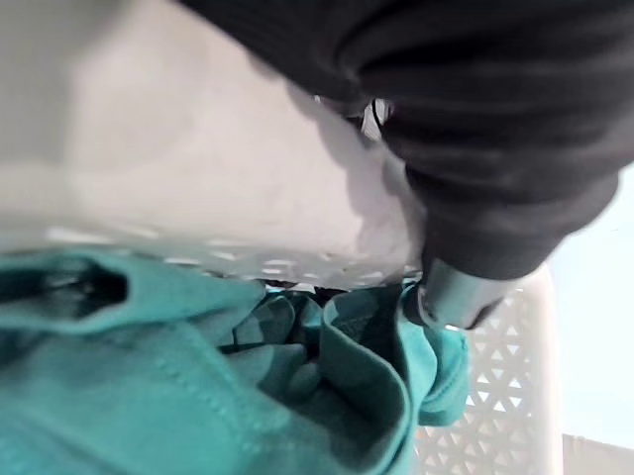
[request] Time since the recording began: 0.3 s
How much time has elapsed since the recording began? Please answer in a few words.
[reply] 0.3 s
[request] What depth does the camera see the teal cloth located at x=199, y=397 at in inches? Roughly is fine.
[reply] 3 inches.
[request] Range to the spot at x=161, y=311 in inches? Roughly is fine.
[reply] 3 inches.
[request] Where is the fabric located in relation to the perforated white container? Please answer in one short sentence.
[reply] The fabric is in the perforated white container.
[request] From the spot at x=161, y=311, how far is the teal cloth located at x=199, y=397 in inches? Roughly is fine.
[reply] 1 inch.
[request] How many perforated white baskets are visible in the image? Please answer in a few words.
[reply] One basket
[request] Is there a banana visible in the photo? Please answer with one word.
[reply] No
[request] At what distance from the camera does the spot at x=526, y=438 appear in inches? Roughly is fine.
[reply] 6 inches.
